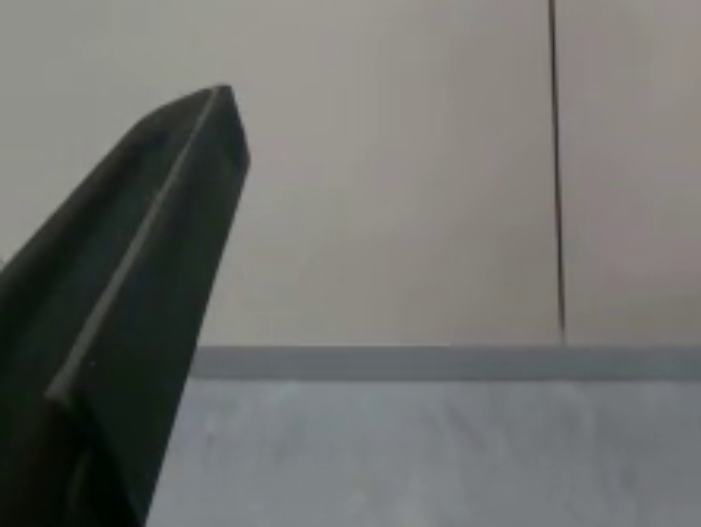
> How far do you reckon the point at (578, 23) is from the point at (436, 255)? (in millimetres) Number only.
204
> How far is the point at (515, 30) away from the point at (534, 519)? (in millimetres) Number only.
385
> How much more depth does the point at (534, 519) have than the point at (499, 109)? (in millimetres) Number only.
175
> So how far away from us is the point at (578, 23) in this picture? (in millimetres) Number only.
534
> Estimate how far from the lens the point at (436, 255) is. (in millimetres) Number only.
683
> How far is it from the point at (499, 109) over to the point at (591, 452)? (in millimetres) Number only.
327
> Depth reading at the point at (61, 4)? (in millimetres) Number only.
582
